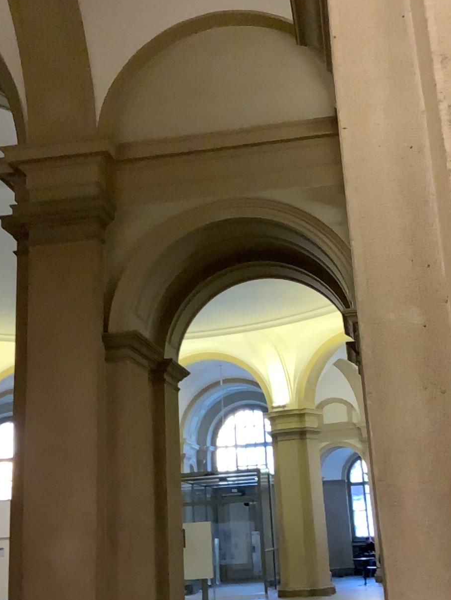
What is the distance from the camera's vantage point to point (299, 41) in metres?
2.11

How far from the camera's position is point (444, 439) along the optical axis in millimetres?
1485

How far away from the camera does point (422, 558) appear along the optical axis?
1.45m

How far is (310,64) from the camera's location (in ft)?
6.93

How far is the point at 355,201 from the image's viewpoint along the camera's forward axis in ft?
5.44

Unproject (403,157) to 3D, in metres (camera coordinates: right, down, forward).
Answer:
(0.37, -0.30, 1.65)

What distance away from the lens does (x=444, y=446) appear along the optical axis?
1.48 metres

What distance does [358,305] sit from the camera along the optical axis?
1616mm

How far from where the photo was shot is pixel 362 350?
155 cm

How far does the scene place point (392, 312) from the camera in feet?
5.14
